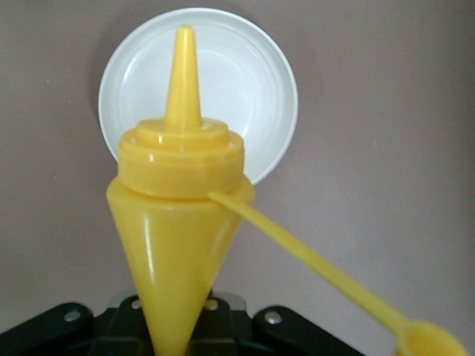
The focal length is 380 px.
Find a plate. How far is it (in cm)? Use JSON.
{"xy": [248, 86], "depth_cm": 38.6}
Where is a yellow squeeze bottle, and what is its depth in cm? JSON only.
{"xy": [176, 158], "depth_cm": 10.1}
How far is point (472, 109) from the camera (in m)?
0.433
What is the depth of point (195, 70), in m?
0.114
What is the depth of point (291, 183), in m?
0.440
